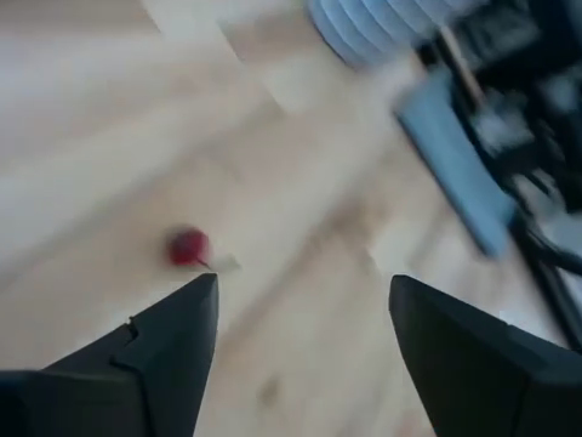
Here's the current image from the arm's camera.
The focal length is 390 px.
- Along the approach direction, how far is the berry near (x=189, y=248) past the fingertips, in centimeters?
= 10.0
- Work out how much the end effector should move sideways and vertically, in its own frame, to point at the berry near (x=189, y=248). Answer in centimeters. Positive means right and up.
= -5.4, -3.1
